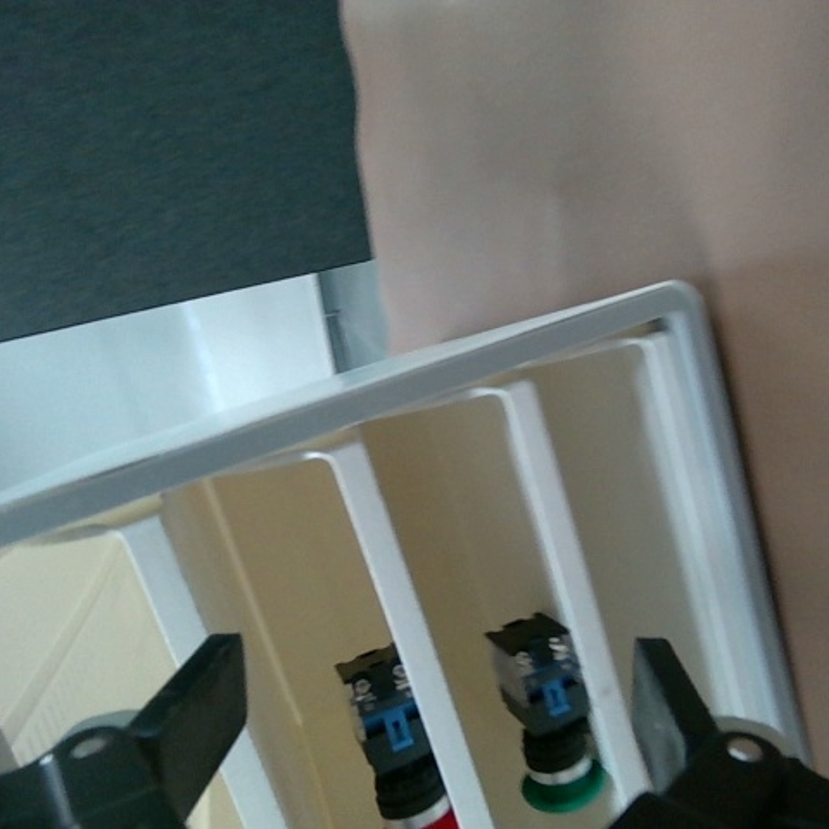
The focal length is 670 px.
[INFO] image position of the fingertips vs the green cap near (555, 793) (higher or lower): higher
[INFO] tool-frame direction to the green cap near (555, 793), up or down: down
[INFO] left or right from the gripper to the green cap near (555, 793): right
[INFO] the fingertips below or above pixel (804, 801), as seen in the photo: above
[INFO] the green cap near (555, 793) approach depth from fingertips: 12 cm
